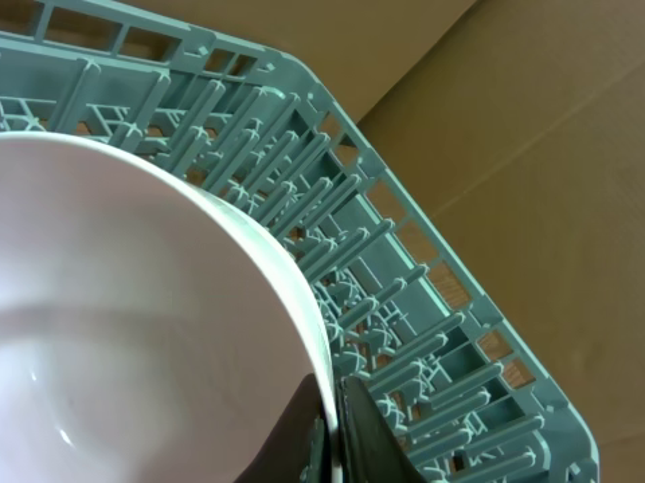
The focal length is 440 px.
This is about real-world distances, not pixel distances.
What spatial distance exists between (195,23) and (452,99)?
39.3cm

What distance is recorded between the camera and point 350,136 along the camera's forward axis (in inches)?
18.08

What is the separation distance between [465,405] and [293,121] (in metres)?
0.341

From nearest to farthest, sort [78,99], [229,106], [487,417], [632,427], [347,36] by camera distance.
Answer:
[78,99] < [487,417] < [229,106] < [347,36] < [632,427]

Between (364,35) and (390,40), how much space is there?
0.050m

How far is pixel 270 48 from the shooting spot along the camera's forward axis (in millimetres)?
437

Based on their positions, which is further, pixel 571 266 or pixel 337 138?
pixel 571 266

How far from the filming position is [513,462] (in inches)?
13.34

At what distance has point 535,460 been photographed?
356mm

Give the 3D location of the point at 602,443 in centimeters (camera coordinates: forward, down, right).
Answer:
(55.6, 26.3, 36.5)

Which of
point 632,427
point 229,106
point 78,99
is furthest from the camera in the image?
point 632,427

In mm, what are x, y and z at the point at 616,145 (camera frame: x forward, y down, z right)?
(526, -119, 362)

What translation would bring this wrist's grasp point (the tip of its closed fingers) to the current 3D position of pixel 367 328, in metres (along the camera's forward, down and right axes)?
(0.323, 0.049, 0.042)

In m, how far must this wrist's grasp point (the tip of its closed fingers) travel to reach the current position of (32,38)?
0.309

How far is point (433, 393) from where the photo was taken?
41.0 cm

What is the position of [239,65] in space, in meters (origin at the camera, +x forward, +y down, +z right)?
(0.425, -0.173, -0.081)

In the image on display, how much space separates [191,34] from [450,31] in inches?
16.34

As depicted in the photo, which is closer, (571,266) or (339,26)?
(339,26)

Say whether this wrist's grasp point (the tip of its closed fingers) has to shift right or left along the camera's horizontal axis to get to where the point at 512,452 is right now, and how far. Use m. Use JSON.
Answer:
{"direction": "right", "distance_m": 0.161}

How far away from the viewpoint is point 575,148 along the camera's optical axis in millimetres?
551

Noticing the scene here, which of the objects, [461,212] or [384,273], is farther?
[461,212]

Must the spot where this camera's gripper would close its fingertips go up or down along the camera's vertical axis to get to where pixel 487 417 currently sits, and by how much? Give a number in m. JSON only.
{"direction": "down", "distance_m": 0.141}

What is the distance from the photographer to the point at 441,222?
0.663m

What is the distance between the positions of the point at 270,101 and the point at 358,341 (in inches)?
10.95

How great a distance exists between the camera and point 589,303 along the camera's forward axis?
0.556 meters

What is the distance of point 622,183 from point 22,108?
619 mm

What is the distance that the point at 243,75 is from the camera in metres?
0.439
